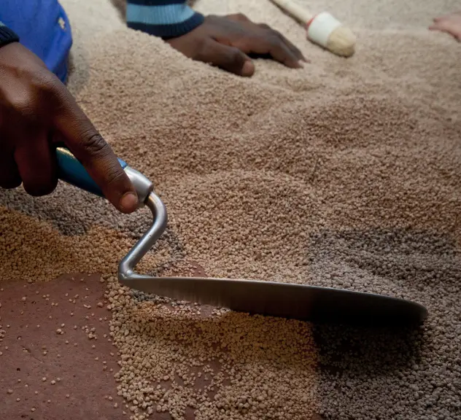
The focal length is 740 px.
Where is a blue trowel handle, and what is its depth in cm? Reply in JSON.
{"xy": [87, 183], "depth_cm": 49.8}
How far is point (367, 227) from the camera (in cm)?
55.9
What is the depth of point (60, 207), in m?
0.564
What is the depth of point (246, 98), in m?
0.659
